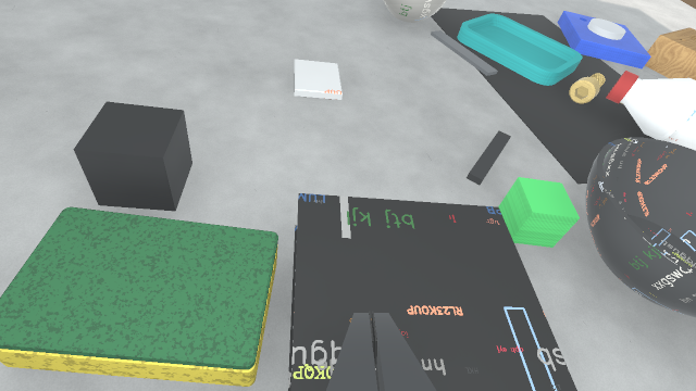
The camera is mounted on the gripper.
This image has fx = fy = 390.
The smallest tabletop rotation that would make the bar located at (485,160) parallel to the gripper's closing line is 56°.
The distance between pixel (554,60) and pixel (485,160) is 25.9cm.
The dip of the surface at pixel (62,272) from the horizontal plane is 0°.
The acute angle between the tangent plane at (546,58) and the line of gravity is 89°.
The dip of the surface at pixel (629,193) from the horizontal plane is 52°.
